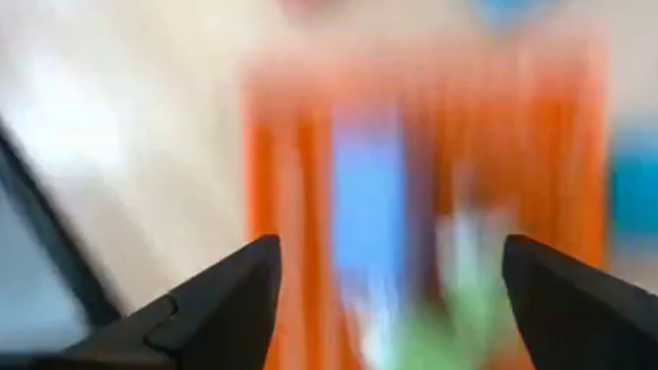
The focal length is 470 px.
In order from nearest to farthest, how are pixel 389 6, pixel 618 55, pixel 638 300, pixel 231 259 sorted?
pixel 638 300, pixel 231 259, pixel 618 55, pixel 389 6

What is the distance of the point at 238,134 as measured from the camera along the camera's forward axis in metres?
0.25

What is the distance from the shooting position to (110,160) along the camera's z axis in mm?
299

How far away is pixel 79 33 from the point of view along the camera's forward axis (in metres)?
0.31

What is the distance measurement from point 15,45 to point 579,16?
36.8cm

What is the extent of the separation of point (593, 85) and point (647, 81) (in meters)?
0.02

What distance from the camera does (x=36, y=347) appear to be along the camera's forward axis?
1.093 ft

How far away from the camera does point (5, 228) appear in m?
0.35

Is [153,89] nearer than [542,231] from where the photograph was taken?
No

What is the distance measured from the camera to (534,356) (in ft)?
0.30

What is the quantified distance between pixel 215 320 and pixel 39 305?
323 millimetres

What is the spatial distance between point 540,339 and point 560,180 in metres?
0.10

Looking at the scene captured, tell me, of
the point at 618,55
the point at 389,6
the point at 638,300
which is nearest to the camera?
the point at 638,300

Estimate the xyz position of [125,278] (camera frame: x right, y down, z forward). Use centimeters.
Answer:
(-12.4, 5.7, 29.5)

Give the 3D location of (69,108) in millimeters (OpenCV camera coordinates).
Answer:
(-171, -51, 317)

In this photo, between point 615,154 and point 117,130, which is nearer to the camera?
point 615,154

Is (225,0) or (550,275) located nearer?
(550,275)

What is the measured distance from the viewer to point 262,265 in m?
0.09

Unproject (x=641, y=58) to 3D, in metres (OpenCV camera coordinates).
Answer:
(0.115, -0.047, 0.164)

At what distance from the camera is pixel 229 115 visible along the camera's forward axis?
25.4 cm

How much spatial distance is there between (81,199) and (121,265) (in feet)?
0.18

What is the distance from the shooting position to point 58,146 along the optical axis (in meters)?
0.32

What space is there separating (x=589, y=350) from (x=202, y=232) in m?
0.22
